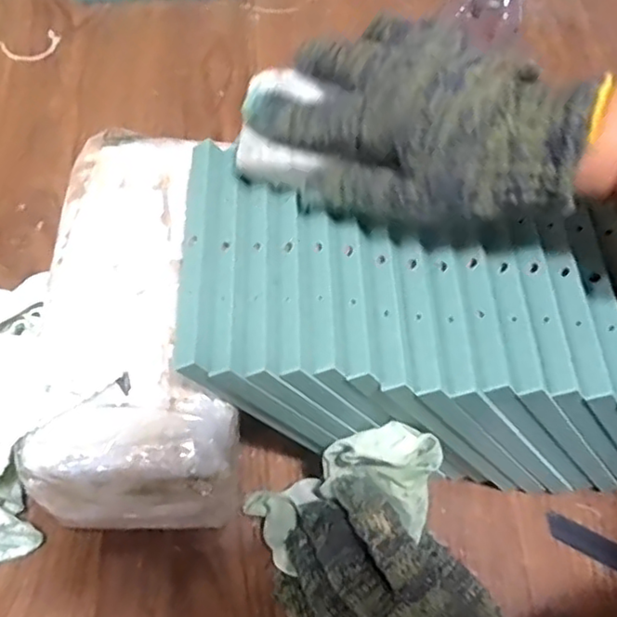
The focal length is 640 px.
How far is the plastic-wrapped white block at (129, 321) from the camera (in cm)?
38.7
